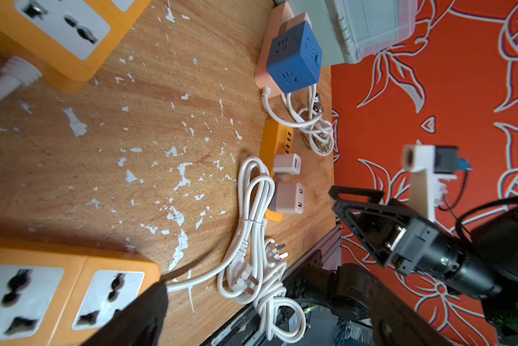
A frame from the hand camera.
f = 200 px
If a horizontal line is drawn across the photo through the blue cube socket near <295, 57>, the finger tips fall below it.
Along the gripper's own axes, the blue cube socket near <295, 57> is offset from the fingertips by 4 cm to the right, 10 cm up and 25 cm forward.
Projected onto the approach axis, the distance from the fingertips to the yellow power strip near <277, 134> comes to 26 cm.
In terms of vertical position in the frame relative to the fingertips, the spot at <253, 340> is further down.
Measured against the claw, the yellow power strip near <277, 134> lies right.
